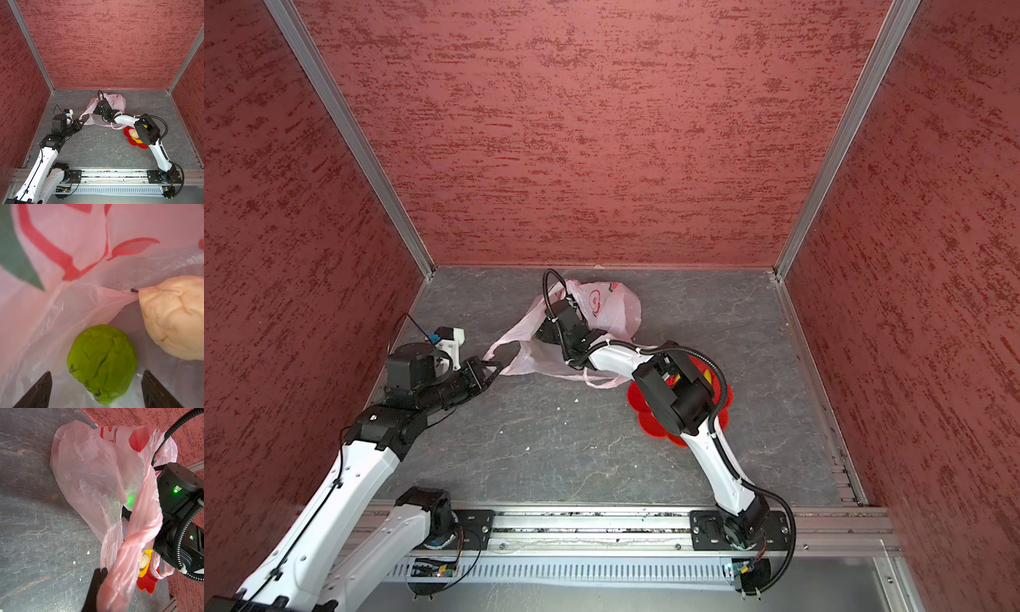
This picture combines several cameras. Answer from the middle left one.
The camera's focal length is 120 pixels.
Q1. Identify whether the pale beige lumpy fruit at pixel 195,317 is left or right of the gripper in the image.
A1. right

Q2. What is the separation between the fingertips and the green speckled fruit at pixel 101,363? Spell it out.
A2. two centimetres

Q3. How big a vertical shift, in the gripper's own frame, aims the gripper at the pale beige lumpy fruit at pixel 195,317? Spell it out.
A3. up: four centimetres

